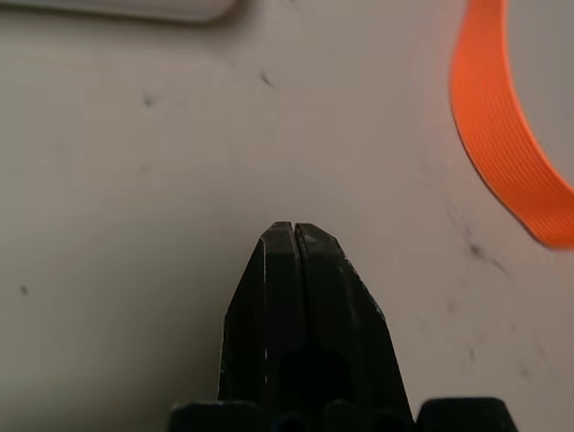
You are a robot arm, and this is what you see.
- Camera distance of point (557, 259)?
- 17.8 centimeters.
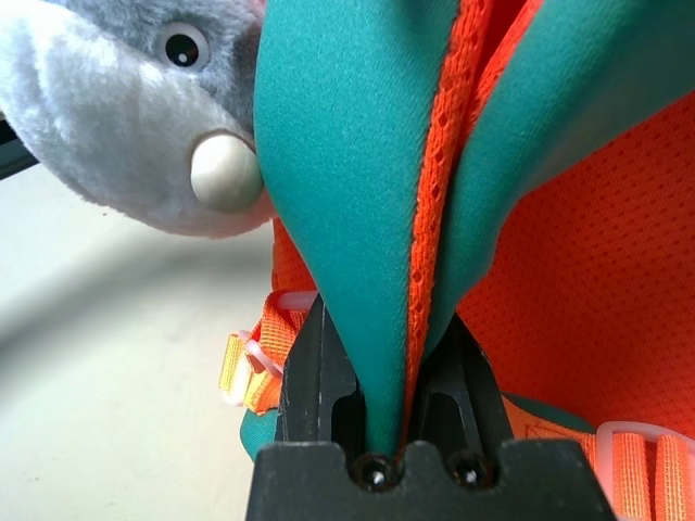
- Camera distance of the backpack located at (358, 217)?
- 7.5 centimeters.
